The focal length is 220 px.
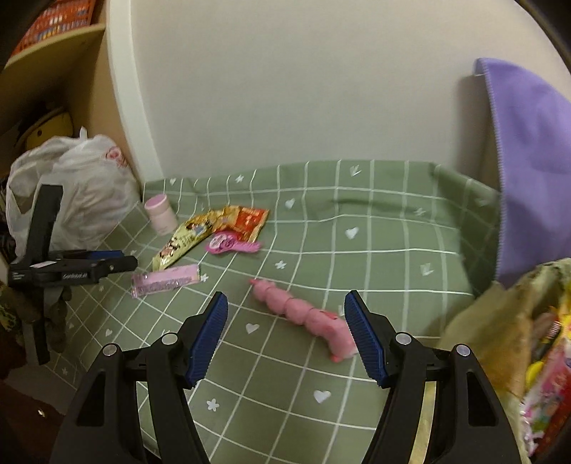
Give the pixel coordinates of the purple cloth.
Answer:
[528,171]

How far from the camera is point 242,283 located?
28.4 cm

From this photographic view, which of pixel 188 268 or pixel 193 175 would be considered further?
pixel 193 175

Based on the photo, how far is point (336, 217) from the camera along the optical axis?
29.1 cm

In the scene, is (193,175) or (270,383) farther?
(193,175)

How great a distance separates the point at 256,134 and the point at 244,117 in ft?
0.11

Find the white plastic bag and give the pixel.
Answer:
(82, 189)

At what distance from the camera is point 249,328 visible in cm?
23.3

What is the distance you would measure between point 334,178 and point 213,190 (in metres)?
0.22

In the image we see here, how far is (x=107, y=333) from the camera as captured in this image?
22.1 centimetres

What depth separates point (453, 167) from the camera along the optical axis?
24.0cm

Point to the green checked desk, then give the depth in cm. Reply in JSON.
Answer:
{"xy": [375, 250], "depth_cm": 25.1}

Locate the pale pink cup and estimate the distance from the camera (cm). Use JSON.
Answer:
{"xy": [161, 214], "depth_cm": 36.5}

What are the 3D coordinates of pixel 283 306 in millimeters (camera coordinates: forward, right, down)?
(227, -2, 71)

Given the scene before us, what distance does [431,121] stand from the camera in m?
0.22

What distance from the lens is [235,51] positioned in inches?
9.36

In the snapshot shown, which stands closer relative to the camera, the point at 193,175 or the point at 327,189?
the point at 327,189

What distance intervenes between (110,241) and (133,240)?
0.170 ft

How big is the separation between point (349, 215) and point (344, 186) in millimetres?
39

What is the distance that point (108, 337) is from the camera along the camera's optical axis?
21.6 centimetres

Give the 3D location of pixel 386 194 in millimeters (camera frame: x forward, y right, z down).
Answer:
(264, 132, -59)
